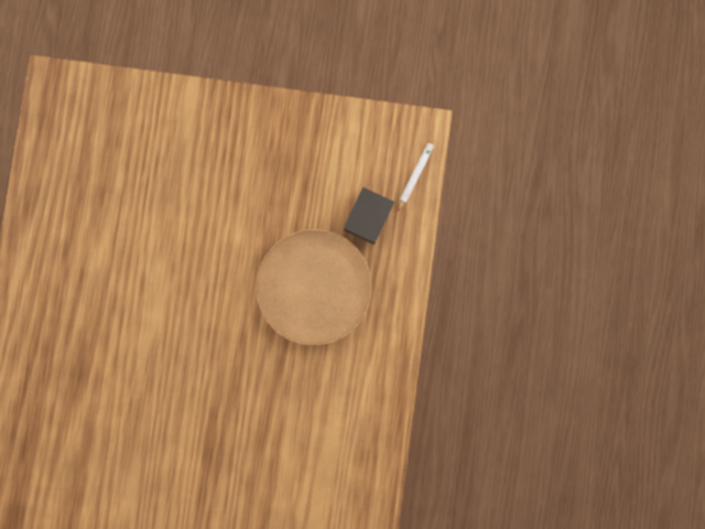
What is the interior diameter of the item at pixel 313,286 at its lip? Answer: 6.6 in
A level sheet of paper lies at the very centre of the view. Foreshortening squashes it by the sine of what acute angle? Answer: 87°
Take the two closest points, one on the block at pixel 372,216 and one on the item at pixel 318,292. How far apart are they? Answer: 0.4 in
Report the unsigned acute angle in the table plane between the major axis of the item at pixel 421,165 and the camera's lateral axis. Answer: 63°
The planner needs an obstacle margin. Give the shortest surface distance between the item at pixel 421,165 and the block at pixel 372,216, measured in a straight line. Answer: 0.3 in
